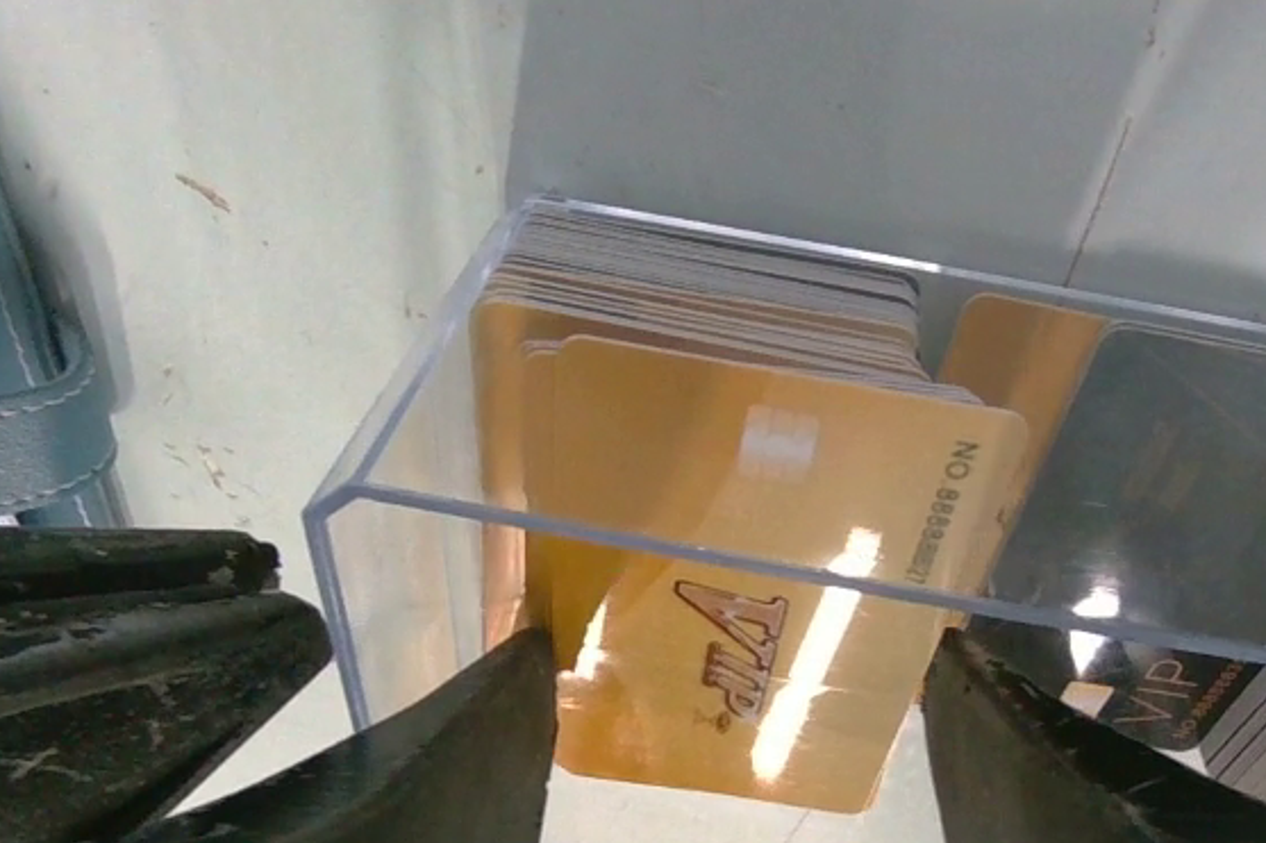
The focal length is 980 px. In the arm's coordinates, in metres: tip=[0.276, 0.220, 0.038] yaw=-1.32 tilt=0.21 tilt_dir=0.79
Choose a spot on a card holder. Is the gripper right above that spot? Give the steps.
Card holder: pixel (7, 453)
Going straight down, the gripper lands at: (738, 648)
Offset right in the image ≈ -0.107 m
Offset up in the image ≈ 0.029 m
Image right, in the arm's axes = (cos(yaw), sin(yaw)) = (cos(-1.32), sin(-1.32)) = (0.248, -0.969)
Image up, in the arm's axes = (-sin(yaw), cos(yaw)) = (0.969, 0.248)
Move = offset right × image right + offset up × image up = -0.107 × (0.248, -0.969) + 0.029 × (0.969, 0.248) = (0.002, 0.111) m
Goal = tip + move = (0.276, 0.220) + (0.002, 0.111) = (0.278, 0.331) m
Length of the move = √(0.002² + 0.111²) = 0.111 m
Lined up (within 0.02 m)? 0.111 ≥ 0.02, so no
